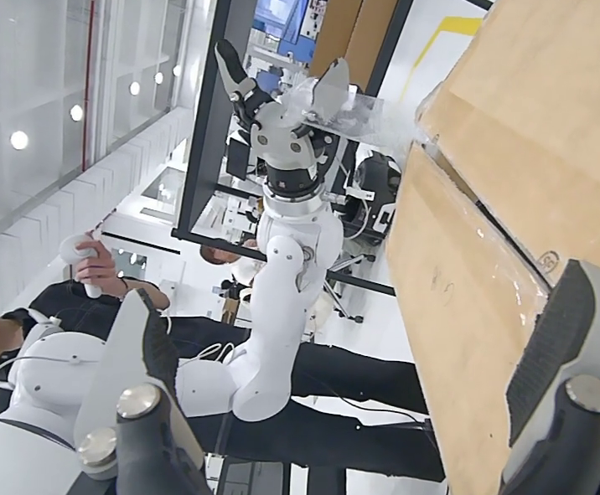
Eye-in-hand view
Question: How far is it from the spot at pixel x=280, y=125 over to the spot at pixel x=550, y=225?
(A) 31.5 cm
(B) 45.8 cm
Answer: (A)

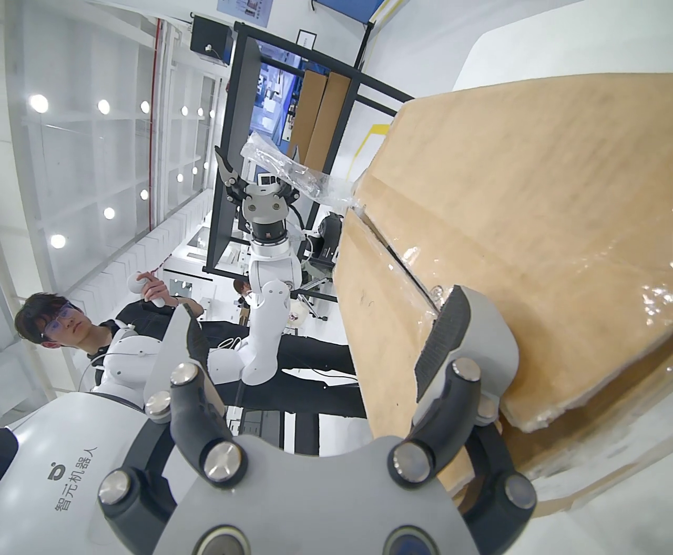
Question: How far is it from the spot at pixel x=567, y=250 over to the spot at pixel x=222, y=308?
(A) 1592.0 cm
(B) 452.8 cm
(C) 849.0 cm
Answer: (B)

